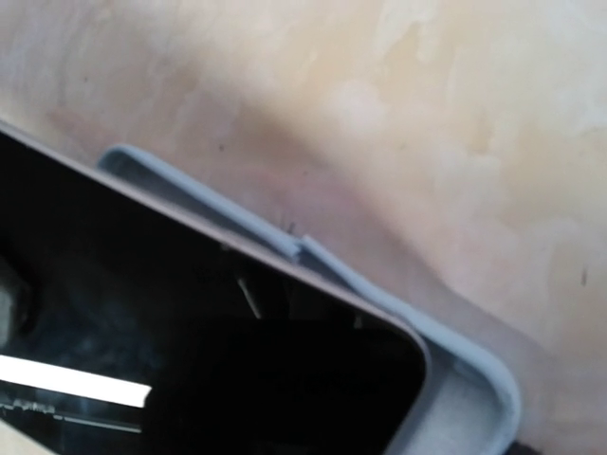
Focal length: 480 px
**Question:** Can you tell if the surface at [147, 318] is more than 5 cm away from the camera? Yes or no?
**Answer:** yes

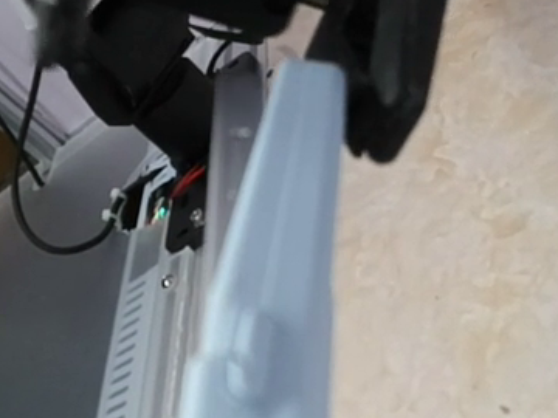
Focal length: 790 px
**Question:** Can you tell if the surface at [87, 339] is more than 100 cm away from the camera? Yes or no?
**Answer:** no

